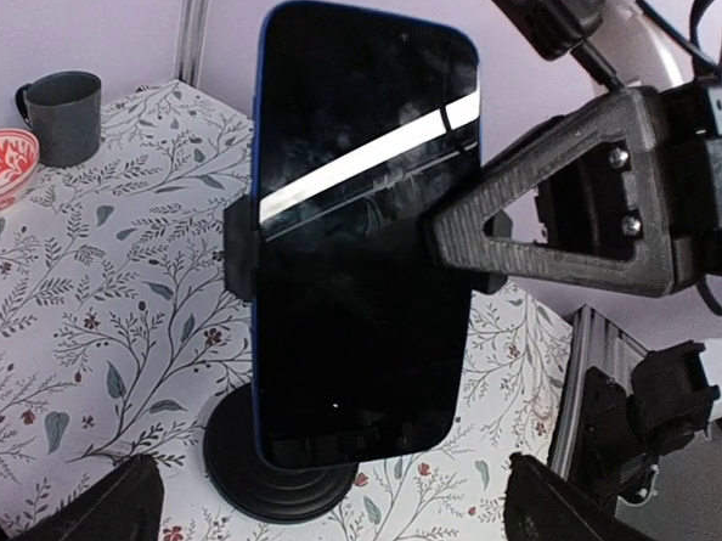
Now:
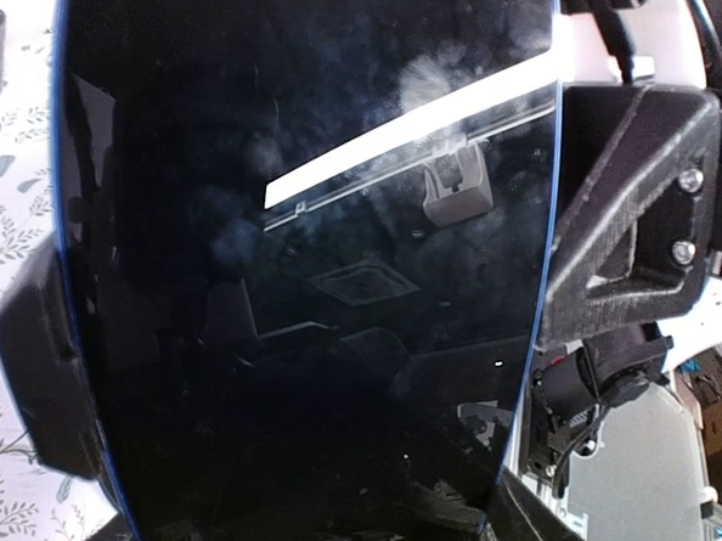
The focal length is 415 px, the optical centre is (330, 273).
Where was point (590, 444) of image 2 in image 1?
[642, 492]
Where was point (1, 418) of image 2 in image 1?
[93, 427]
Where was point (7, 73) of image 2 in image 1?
[105, 129]
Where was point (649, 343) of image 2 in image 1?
[695, 391]
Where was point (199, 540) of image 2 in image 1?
moved
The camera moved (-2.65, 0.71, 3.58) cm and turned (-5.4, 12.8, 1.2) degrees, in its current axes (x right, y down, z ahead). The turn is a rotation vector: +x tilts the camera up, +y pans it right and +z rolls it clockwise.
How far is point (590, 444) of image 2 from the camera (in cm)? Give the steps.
Match in image 1: (642, 492)
Lens distortion: too large to triangulate
Estimated depth ≈ 38.7 cm
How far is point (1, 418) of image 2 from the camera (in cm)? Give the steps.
Match in image 1: (93, 427)
Lens distortion: too large to triangulate
Estimated depth ≈ 18.3 cm
